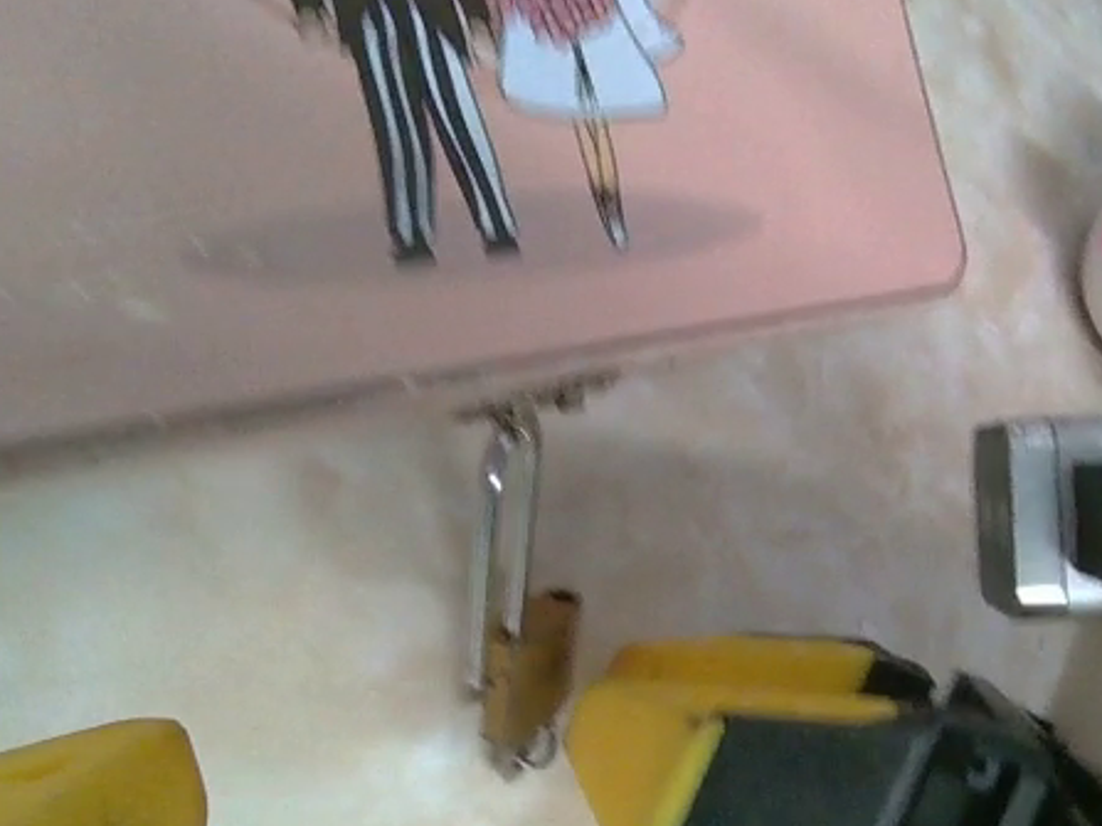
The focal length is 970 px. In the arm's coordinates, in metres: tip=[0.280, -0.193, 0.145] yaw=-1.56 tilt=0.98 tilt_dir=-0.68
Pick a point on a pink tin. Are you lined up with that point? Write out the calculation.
Pink tin: at (126, 146)
Spot straight below the gripper: (211, 714)
Gap right in the image ≈ -0.046 m
Gap up in the image ≈ 0.069 m
Image right, in the arm's axes = (cos(yaw), sin(yaw)) = (cos(-1.56), sin(-1.56)) = (0.011, -1.000)
Image up, in the arm's axes = (-sin(yaw), cos(yaw)) = (1.000, 0.011)
Move = gap right * image right + gap up * image up = -0.046 * (0.011, -1.000) + 0.069 * (1.000, 0.011) = (0.068, 0.047) m
Target = tip + move = (0.280, -0.193) + (0.068, 0.047) = (0.348, -0.146) m
Length of the move = sqrt(0.068^2 + 0.047^2) = 0.083 m
Lined up (within 0.02 m)? 0.083 >= 0.02, so no
